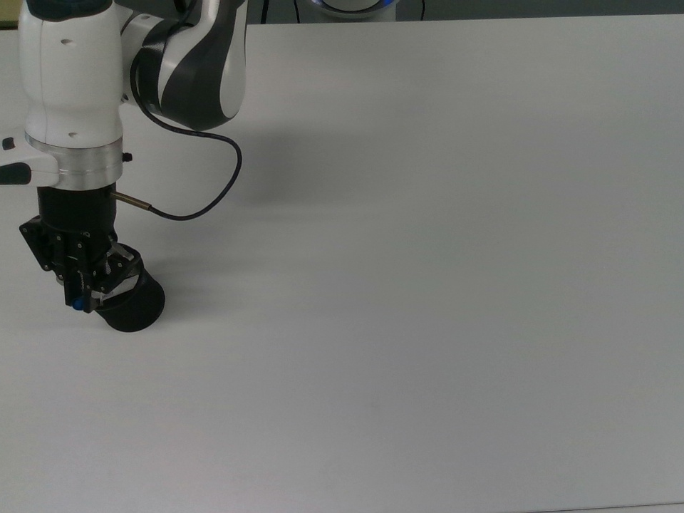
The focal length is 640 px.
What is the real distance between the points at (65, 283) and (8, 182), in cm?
16.8
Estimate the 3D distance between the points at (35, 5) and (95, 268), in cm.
28.8
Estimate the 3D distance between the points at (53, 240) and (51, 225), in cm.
4.2
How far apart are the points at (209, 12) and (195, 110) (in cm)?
9.7
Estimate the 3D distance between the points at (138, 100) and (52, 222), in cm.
15.3
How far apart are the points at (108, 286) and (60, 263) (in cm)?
5.7
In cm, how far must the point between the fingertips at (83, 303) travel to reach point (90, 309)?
2.0
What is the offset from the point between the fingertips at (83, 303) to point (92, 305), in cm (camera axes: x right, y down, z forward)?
1.8, 0.1, -1.3
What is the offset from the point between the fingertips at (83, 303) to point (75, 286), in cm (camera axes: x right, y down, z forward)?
-0.5, -2.1, -0.8
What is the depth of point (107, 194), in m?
0.665
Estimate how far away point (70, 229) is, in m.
0.652
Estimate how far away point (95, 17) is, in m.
0.550
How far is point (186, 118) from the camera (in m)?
0.651
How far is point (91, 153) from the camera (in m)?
0.608
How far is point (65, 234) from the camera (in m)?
0.689
